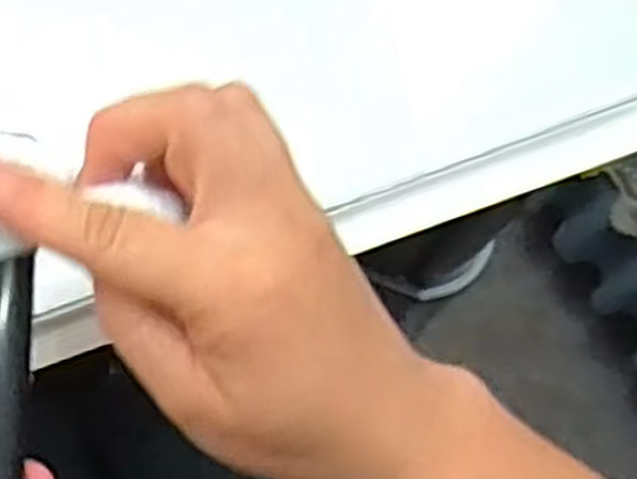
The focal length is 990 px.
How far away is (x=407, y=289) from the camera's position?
678mm

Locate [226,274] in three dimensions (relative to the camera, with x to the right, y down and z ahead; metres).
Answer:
(-0.024, 0.009, 0.254)

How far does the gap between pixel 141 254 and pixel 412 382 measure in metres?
0.091

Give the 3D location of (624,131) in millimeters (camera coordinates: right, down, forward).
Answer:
(127, -46, 444)

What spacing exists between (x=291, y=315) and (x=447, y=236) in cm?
41.7

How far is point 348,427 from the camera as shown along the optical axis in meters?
0.274

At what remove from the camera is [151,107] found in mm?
258

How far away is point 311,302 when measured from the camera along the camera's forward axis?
0.869ft

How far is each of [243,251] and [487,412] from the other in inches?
3.90

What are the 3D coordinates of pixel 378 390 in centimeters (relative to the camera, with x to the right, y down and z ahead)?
(1.6, 4.1, 28.2)

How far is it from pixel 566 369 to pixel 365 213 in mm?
757

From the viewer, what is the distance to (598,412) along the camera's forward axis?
1112 mm

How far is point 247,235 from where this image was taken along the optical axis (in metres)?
0.259

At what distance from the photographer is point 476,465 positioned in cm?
29.9

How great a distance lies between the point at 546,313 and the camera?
112.7cm

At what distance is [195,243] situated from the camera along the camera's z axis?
0.255 m
